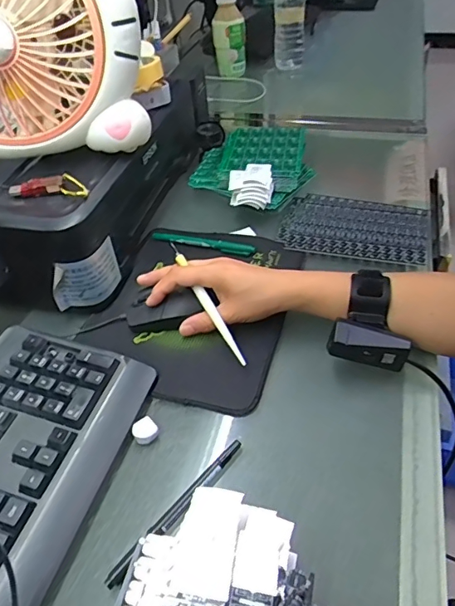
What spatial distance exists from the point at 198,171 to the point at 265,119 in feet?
1.057

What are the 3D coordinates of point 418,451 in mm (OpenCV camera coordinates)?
(156, 121, 385)

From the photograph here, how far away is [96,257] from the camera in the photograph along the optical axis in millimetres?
493

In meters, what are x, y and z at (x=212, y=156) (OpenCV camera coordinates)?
(-0.023, -0.217, 0.700)

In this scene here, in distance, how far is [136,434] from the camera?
40.2 centimetres

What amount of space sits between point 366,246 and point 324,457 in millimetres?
277

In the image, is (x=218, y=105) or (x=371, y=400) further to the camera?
(x=218, y=105)

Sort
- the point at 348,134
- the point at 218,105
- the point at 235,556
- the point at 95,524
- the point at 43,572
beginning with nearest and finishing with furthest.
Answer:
the point at 235,556 → the point at 43,572 → the point at 95,524 → the point at 348,134 → the point at 218,105

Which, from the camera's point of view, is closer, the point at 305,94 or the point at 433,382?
the point at 433,382

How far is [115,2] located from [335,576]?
0.516 m

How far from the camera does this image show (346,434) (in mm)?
397

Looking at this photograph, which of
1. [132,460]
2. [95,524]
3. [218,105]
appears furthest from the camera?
[218,105]

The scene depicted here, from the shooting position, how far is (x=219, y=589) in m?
0.258

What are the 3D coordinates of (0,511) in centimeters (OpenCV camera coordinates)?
(-16.4, 15.1, 34.1)

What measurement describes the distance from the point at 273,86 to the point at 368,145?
40.2 cm

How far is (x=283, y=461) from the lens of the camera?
38.7 centimetres

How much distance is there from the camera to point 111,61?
463 millimetres

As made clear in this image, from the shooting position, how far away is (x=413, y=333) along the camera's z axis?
0.436 metres

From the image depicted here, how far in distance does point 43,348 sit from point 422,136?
25.08 inches

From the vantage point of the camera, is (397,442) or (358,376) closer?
(397,442)

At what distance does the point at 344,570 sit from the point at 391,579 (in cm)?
3.1

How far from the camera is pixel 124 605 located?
260 millimetres

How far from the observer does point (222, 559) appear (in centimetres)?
26.7
